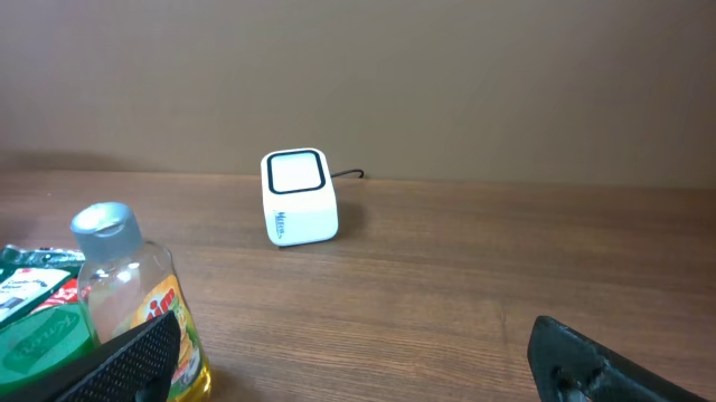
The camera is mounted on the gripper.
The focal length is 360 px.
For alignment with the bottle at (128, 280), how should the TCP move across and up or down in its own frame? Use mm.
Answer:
left: 135; down: 61
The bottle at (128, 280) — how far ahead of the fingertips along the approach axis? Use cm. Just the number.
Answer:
10.2
